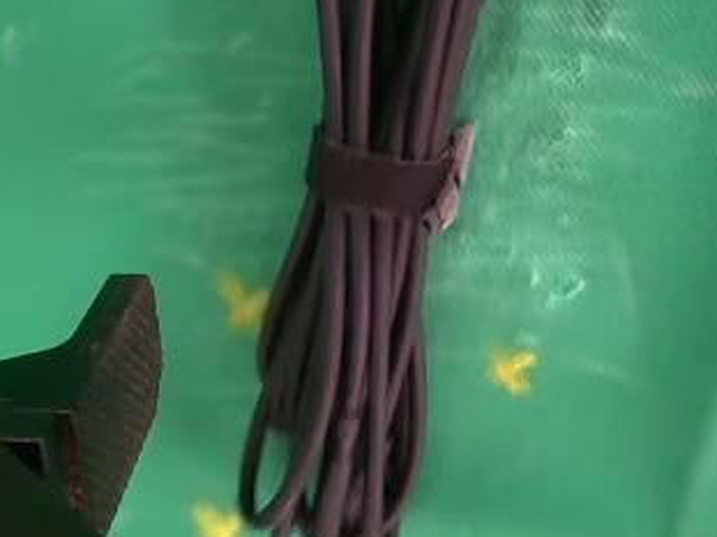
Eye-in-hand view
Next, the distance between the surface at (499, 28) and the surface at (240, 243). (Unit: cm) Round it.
Best guess: 7cm.
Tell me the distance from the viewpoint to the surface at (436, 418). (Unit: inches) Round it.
Depth: 9in.
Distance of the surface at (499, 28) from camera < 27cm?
Yes.
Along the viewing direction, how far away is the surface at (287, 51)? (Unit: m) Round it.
Looks like 0.20m.
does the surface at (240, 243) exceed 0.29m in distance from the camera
No.
